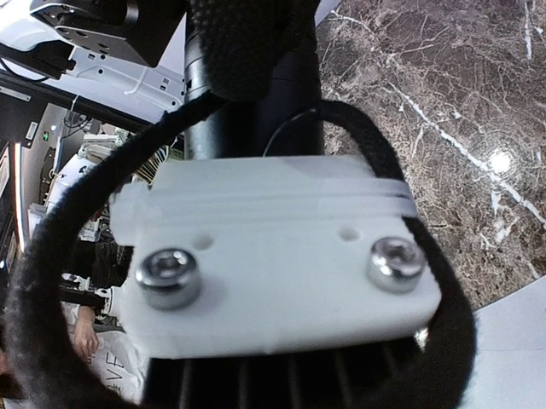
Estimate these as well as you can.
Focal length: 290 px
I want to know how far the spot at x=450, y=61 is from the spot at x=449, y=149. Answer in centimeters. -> 10.9 centimeters
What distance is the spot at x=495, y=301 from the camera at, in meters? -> 0.171 meters
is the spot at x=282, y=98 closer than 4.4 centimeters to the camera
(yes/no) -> No
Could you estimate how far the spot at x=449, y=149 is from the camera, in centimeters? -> 23.8 centimeters
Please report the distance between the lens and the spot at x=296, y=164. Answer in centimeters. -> 5.6 centimeters
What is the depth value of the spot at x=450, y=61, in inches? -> 9.9 inches
